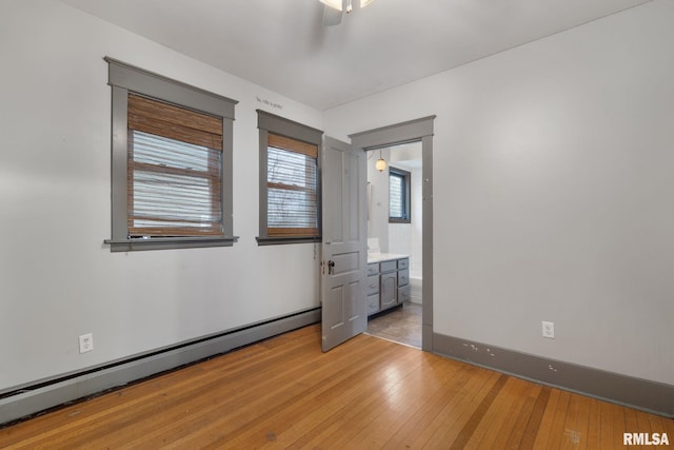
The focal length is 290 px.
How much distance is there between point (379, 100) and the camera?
347 centimetres

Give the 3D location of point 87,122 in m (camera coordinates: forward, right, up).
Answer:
(2.23, -1.90, 0.78)

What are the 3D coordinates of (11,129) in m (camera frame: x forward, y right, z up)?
(1.94, -2.16, 0.63)

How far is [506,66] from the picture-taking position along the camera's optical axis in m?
2.64

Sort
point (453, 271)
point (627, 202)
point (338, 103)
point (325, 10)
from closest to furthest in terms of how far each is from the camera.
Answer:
point (325, 10) → point (627, 202) → point (453, 271) → point (338, 103)

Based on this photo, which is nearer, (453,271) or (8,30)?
(8,30)

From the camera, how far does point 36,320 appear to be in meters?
2.01

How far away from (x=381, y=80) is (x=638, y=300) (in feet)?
9.57

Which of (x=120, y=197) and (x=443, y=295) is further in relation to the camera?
(x=443, y=295)

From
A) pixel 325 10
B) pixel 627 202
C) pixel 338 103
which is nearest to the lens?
pixel 325 10

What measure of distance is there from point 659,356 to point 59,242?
14.2 ft

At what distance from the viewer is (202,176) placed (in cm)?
286

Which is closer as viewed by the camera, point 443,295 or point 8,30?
point 8,30

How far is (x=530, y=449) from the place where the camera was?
1704 mm

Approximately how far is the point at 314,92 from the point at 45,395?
3592 millimetres

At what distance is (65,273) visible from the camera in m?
2.13

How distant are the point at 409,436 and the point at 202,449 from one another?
123 centimetres

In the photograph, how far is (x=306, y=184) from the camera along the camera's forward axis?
3887mm

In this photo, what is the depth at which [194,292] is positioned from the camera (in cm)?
280

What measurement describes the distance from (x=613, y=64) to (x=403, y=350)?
119 inches

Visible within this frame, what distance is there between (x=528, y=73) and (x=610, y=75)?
0.56 m

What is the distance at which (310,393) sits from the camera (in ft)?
7.48

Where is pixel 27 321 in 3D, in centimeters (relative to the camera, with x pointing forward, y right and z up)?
(199, -210, -66)
